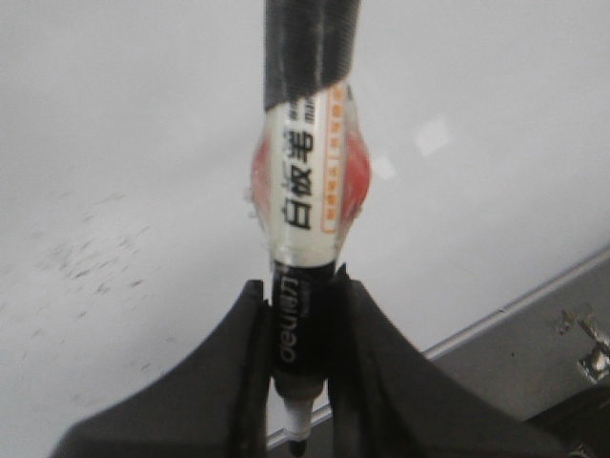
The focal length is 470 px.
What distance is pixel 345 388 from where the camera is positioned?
94 mm

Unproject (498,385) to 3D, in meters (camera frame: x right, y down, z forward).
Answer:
(0.422, 0.388, 1.029)

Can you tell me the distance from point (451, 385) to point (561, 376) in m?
1.120

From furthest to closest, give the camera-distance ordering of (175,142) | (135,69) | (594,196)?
(594,196) → (175,142) → (135,69)

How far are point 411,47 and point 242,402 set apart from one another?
0.777 feet

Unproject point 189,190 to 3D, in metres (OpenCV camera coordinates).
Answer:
(-0.066, -0.010, 0.263)

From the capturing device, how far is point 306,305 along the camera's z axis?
102 millimetres

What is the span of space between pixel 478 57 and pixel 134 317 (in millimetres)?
266

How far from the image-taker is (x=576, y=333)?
3.371 feet

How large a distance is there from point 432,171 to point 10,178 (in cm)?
24.3

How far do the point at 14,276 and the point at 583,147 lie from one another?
0.382 meters

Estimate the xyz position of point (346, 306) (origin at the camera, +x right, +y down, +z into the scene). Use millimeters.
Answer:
(9, 22, 103)

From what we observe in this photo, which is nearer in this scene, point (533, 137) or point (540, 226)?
point (533, 137)

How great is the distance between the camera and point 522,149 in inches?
12.89

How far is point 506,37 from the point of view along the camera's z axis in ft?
0.915

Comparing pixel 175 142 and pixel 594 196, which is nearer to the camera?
pixel 175 142

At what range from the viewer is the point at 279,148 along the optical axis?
8.8cm

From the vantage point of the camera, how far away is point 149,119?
23.7cm

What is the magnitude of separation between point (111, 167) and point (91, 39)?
0.063 meters

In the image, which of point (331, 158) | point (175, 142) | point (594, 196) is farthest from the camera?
point (594, 196)

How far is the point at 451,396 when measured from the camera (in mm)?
73

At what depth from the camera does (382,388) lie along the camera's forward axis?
0.074 metres

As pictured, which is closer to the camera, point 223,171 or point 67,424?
point 223,171
